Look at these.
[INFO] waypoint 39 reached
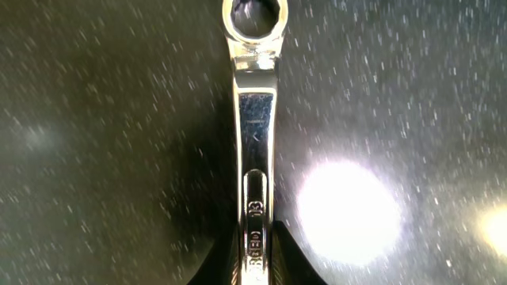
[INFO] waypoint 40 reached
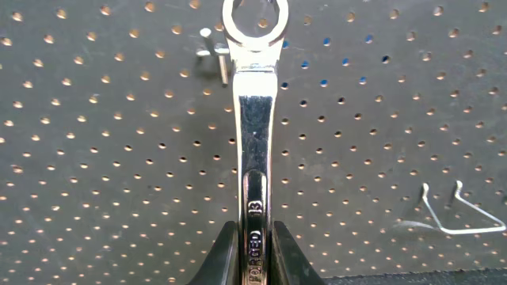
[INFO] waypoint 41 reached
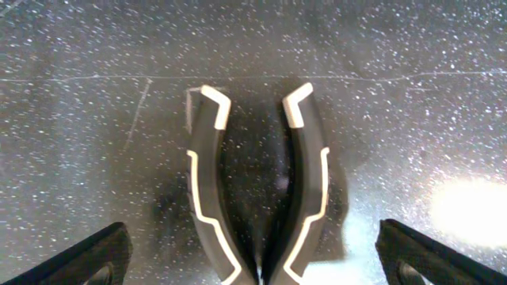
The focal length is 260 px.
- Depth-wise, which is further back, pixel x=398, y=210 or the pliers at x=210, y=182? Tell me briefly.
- Pixel x=398, y=210.
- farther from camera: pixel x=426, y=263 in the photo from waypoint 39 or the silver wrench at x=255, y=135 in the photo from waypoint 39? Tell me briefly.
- Pixel x=426, y=263 in the photo from waypoint 39 is further away.
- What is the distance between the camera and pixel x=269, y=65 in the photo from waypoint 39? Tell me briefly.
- Approximately 0.086m.
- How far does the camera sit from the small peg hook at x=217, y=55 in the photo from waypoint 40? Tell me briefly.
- Roughly 0.161m.
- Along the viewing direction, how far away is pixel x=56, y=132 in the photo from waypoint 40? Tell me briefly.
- Around 0.184m.
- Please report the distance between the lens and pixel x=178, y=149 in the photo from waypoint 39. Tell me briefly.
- Maybe 0.096m.
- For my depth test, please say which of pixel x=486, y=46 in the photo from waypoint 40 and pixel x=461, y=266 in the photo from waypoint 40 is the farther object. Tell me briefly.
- Pixel x=461, y=266 in the photo from waypoint 40, it's more distant.
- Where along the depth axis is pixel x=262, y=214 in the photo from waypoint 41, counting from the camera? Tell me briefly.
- The depth is 0.116m.
